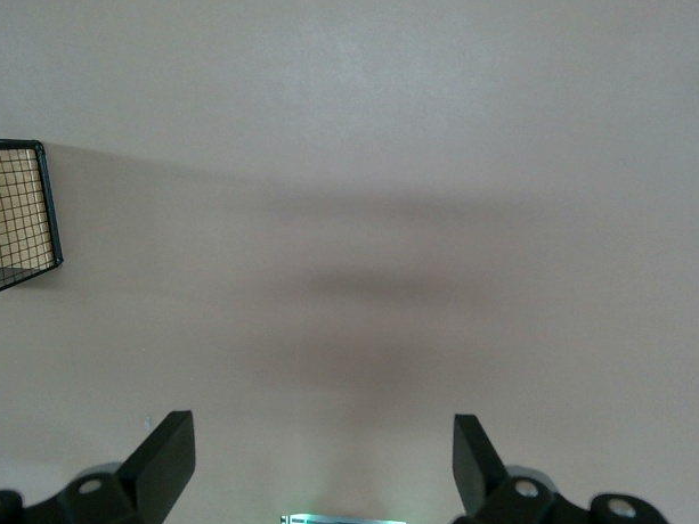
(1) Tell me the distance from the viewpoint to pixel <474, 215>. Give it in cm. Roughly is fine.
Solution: 53 centimeters.
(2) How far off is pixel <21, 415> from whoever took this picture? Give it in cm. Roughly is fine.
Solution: 66 centimeters.
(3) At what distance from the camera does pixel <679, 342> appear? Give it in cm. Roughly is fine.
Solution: 57 centimeters.
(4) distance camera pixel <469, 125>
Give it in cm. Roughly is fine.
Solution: 50 centimeters.
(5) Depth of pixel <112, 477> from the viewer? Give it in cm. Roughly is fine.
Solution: 11 centimeters.
